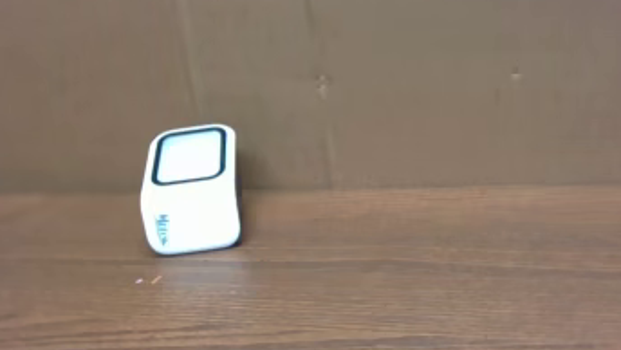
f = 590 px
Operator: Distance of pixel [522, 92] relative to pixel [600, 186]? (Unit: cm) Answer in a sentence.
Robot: Going straight from pixel [600, 186] to pixel [522, 92] covers 12.2 centimetres.
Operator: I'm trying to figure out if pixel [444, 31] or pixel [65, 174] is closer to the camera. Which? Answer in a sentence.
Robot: Of pixel [65, 174] and pixel [444, 31], the one nearer the lens is pixel [444, 31].
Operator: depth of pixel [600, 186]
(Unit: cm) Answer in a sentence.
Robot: The depth of pixel [600, 186] is 57.5 centimetres.
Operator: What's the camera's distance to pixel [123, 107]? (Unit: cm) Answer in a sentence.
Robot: The range from the camera to pixel [123, 107] is 69.4 centimetres.
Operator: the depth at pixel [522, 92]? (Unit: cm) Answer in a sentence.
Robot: The distance from the camera to pixel [522, 92] is 56.5 centimetres.
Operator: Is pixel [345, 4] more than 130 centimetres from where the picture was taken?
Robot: no
